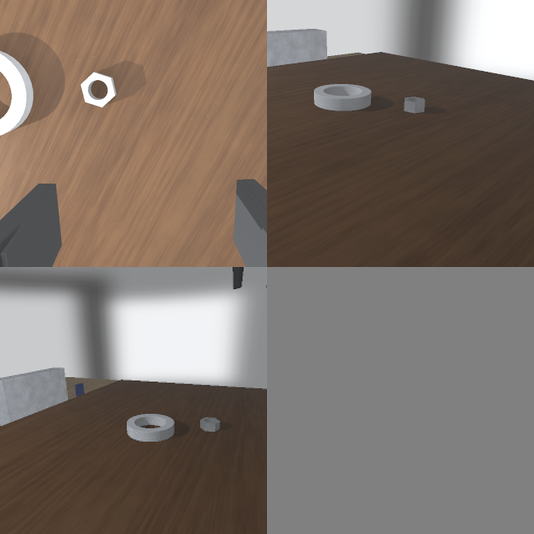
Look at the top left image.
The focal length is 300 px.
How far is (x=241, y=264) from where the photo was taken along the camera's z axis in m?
0.439

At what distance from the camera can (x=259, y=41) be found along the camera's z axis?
0.375m

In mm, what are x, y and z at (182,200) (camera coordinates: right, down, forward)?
(70, 95, 422)

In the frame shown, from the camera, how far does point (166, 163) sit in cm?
41.2

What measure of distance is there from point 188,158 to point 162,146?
40mm

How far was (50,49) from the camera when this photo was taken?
38.8 centimetres

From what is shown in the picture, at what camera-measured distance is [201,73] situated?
0.386m

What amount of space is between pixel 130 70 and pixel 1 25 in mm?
170

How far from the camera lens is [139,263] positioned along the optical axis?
445 millimetres

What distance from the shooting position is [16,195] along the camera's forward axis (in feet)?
1.409

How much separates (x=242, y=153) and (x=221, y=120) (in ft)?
0.185

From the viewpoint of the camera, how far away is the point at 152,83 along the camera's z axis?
0.391 metres

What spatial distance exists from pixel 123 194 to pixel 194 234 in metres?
0.120

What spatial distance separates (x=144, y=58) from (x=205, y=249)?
288 millimetres

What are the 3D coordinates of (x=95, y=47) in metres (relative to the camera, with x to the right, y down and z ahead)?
(-0.048, -0.110, 0.385)

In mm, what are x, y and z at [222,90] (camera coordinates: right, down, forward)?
(118, -57, 390)

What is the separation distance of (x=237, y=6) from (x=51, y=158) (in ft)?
1.031

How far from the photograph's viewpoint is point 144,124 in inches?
15.85
